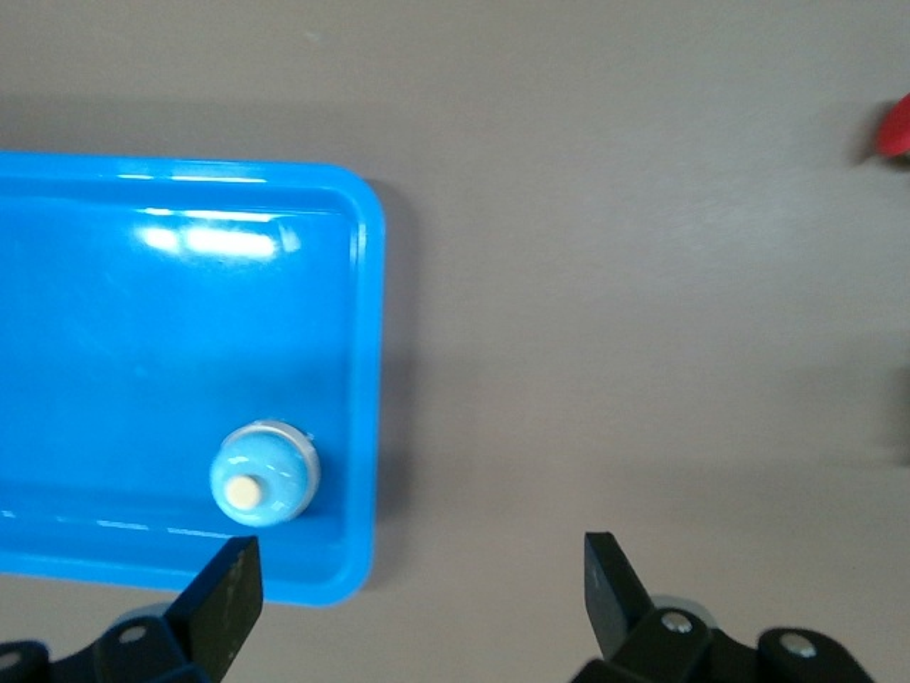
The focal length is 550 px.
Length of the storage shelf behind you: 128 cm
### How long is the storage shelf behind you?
128 cm

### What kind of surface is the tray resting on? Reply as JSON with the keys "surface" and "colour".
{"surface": "plain, smooth flat surface", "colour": "greyish beige"}

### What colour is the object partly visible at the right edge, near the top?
It is red.

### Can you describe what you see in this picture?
A small rounded object sits in a shiny tray on a plain surface, with two dark gripper fingers at the bottom and part of another object at the right edge.

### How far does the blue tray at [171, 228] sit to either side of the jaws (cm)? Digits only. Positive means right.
-16.8

